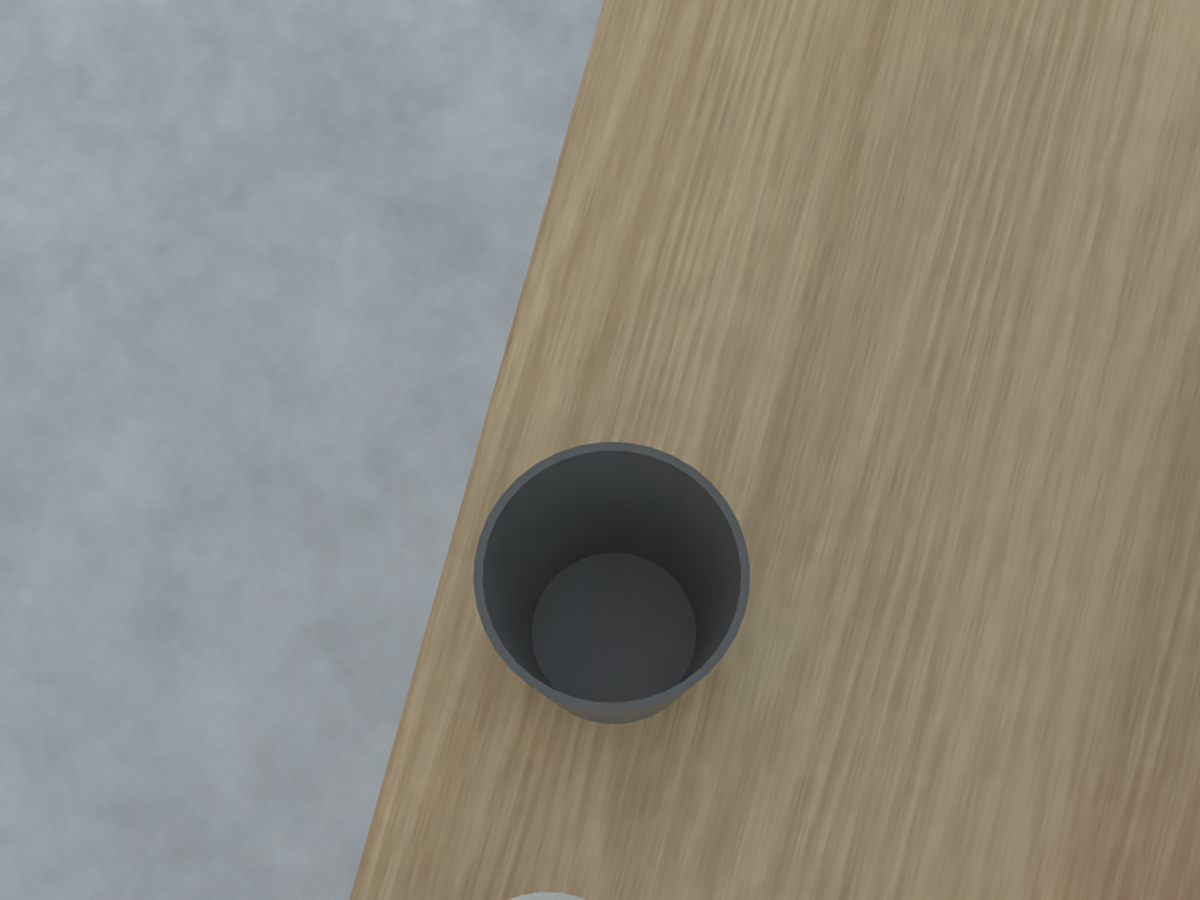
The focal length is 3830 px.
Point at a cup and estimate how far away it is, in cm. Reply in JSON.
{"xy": [611, 579], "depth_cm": 135.9}
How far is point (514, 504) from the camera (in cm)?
128.0
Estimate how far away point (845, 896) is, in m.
1.33
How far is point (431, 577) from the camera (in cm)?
213.7
